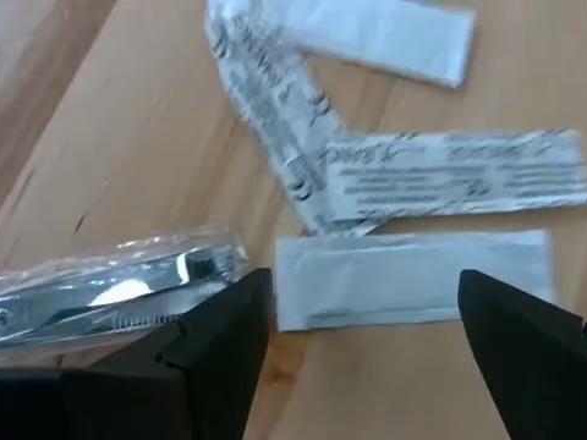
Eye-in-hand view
What's the sideways correction so the jaws line up with the plain white sachet at x=412, y=280? Give it in cm.
1.7 to the right

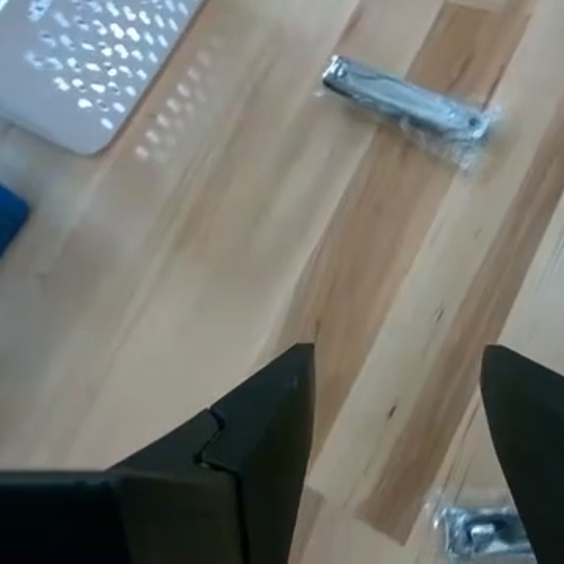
What's the sideways correction so the jaws line up with the silvery tube at x=409, y=104? Give it in cm.
1.5 to the right

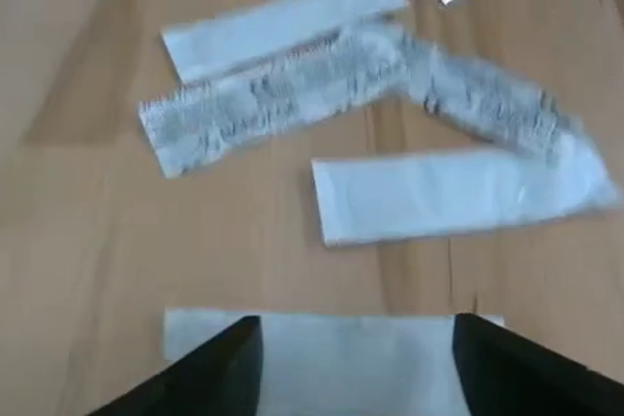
What's the sideways correction so the jaws line up with the flat white sachet? Give it in cm.
0.7 to the left

